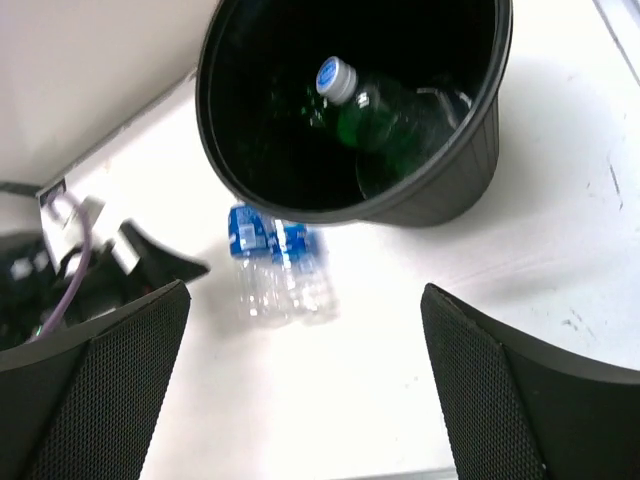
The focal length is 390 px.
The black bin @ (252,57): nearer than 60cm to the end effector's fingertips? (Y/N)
Y
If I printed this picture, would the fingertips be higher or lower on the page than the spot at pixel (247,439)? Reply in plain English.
In the picture, the fingertips appear higher than the spot at pixel (247,439).
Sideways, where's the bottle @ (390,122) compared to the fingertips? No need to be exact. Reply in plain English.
Close to 7cm to the right.
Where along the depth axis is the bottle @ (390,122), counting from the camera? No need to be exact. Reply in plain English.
About 37cm from the camera.
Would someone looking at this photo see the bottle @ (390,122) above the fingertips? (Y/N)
Y.
